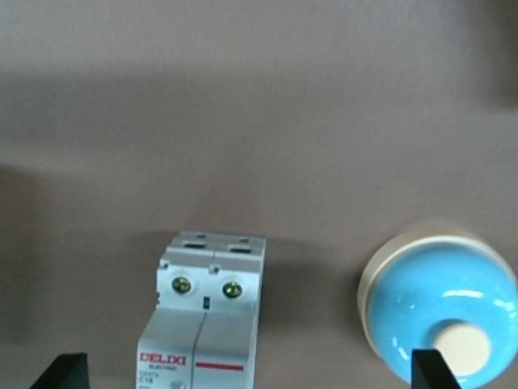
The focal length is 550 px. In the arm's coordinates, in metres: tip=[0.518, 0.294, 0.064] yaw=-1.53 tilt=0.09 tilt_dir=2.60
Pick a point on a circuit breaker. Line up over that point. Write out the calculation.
Circuit breaker: pixel (200, 352)
Spot straight below the gripper: (255, 333)
Error right in the picture ≈ -0.017 m
Error up in the picture ≈ -0.002 m
Picture right, in the arm's axes = (cos(yaw), sin(yaw)) = (cos(-1.53), sin(-1.53)) = (0.041, -0.999)
Picture up, in the arm's axes = (-sin(yaw), cos(yaw)) = (0.999, 0.041)
Move = error right * picture right + error up * picture up = -0.017 * (0.041, -0.999) + (-0.002) * (0.999, 0.041) = (-0.003, 0.017) m
New position = tip + move = (0.518, 0.294) + (-0.003, 0.017) = (0.515, 0.311) m
Distance to move = sqrt((-0.003)^2 + 0.017^2) = 0.017 m
Lined up before moving (within 0.02 m)? 0.017 < 0.02, so yes
